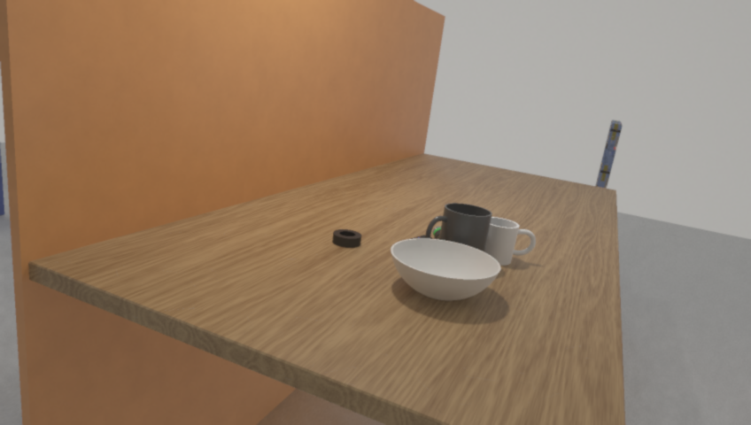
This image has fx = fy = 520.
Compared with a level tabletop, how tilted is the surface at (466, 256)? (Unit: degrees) Roughly 64°
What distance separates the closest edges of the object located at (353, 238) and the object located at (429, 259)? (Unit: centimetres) Roughly 13.1 centimetres
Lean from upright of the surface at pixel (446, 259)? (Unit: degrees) Roughly 36°
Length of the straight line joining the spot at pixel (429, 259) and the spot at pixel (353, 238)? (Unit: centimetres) Roughly 16.0 centimetres
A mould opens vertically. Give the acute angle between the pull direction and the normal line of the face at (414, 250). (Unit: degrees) Roughly 63°
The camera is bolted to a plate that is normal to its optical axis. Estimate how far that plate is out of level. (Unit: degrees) Roughly 75°
